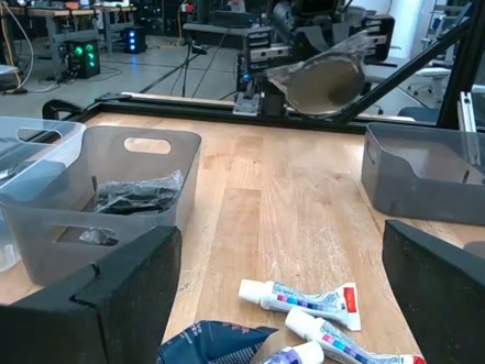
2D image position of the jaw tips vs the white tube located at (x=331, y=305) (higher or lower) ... higher
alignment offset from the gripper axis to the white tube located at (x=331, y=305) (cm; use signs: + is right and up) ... 5.8, -15.1
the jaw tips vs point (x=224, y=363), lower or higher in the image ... higher
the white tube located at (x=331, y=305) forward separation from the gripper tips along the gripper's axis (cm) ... 14.3
